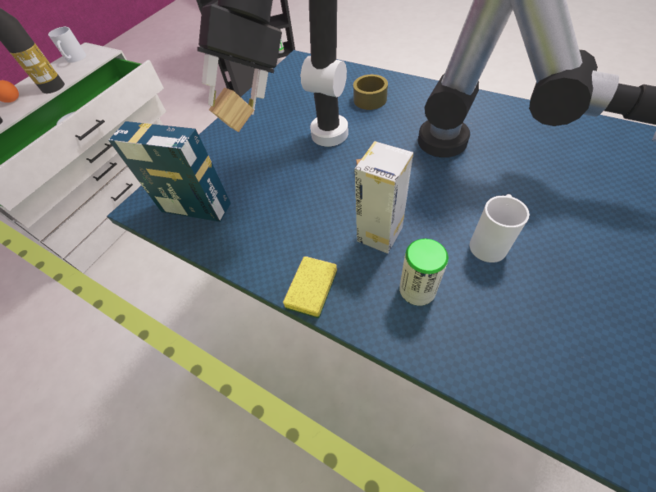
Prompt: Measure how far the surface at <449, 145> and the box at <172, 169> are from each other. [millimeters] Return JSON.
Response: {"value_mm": 603}

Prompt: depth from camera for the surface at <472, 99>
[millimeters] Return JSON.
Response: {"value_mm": 749}

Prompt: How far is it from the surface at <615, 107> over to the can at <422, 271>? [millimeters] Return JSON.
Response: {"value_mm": 451}

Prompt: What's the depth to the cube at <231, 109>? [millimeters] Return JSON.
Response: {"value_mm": 525}

